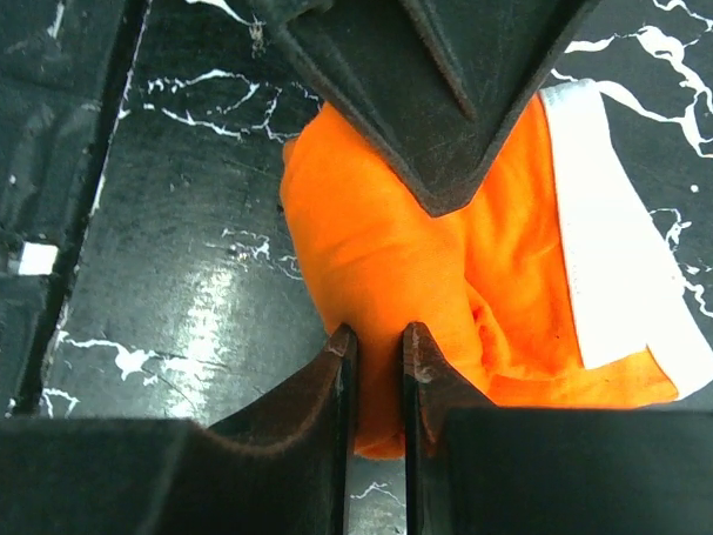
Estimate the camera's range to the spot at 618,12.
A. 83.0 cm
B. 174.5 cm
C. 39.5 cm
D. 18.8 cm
D. 18.8 cm
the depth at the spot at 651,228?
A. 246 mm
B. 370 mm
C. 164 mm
C. 164 mm
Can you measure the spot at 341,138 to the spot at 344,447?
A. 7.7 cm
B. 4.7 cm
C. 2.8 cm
A. 7.7 cm
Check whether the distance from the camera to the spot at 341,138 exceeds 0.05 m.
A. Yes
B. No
A. Yes
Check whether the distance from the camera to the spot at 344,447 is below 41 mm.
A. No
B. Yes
A. No
